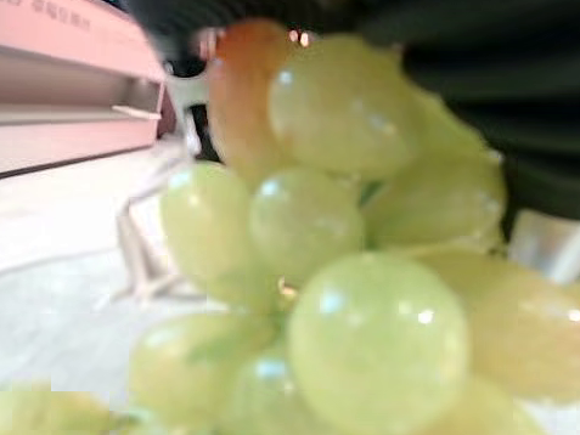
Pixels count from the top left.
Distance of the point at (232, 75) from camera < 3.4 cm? no
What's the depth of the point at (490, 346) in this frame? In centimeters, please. 7.7 cm
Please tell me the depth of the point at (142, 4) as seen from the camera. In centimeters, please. 7.7 cm
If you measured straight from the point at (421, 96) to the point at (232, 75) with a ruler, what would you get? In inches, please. 1.6 in
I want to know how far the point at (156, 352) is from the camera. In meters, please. 0.082 m
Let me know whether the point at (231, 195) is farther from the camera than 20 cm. no
